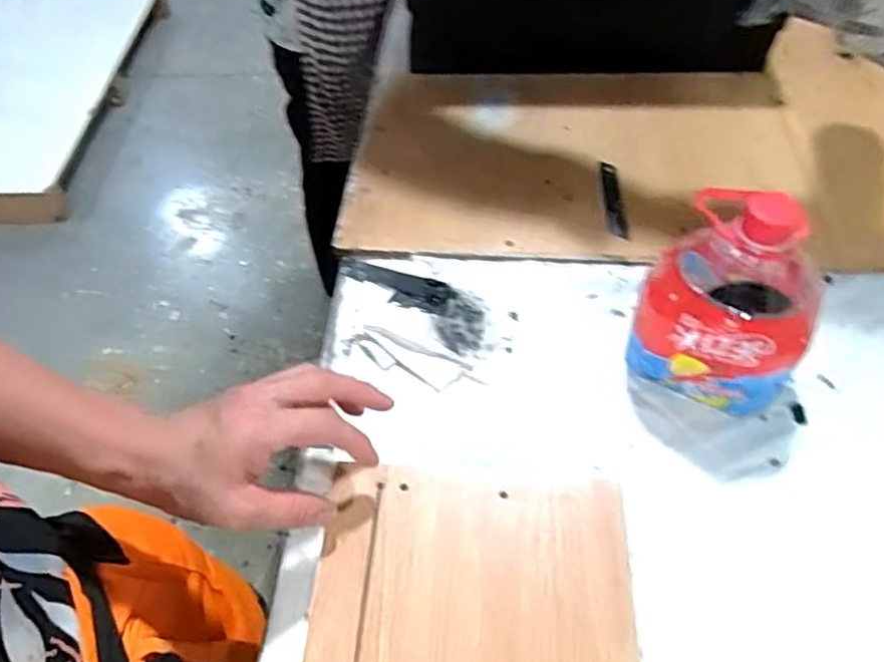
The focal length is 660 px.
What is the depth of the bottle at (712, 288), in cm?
44.4
